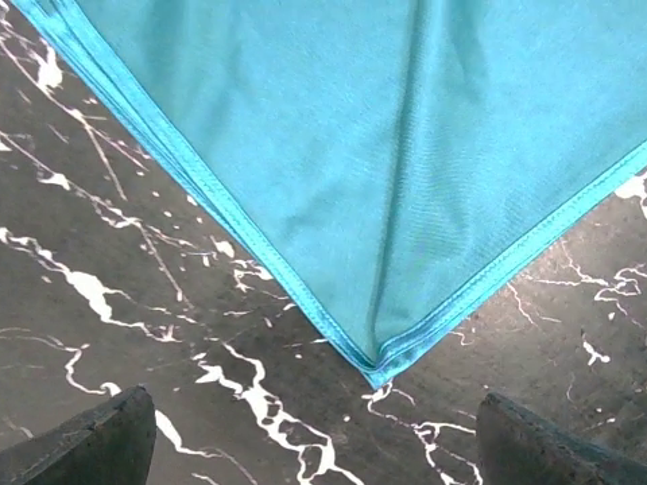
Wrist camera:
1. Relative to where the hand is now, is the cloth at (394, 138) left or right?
Right.
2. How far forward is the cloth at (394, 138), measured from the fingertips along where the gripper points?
0.151 meters.
